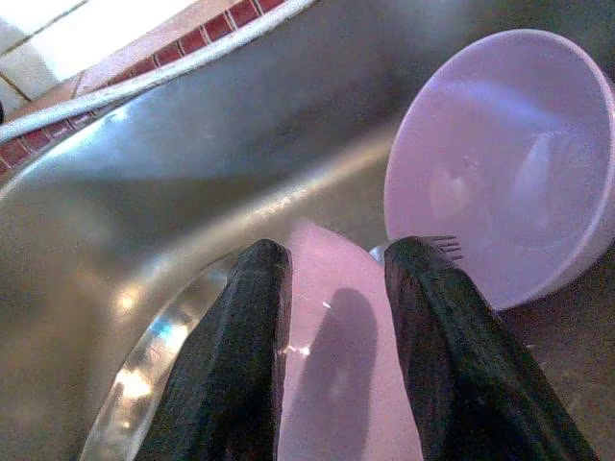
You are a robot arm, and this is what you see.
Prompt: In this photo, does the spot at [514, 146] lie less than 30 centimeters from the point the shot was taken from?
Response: Yes.

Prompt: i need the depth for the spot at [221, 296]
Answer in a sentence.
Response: It's 7.2 centimeters away.

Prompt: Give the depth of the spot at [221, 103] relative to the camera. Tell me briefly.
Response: Maybe 26.8 centimeters.

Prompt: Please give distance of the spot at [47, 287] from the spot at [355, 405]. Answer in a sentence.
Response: I'd say 27.5 centimeters.

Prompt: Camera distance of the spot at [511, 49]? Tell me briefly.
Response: Around 18.0 centimeters.

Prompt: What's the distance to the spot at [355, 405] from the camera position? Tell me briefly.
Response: Roughly 10.2 centimeters.

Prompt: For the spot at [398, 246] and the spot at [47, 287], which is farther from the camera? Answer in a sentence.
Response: My answer is the spot at [47, 287].

